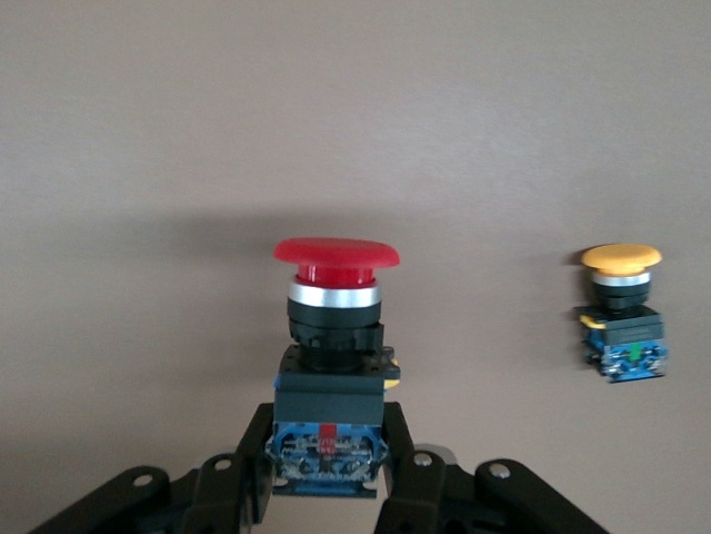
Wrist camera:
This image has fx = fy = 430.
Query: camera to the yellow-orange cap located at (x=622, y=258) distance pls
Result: approx. 24.1 cm
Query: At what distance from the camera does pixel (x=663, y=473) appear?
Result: approx. 29.1 cm
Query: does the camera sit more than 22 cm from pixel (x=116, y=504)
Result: no
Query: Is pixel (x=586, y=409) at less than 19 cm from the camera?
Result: no
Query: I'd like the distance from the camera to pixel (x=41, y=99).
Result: approx. 26.0 cm
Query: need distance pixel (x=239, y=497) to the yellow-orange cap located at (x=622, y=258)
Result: approx. 23.3 cm
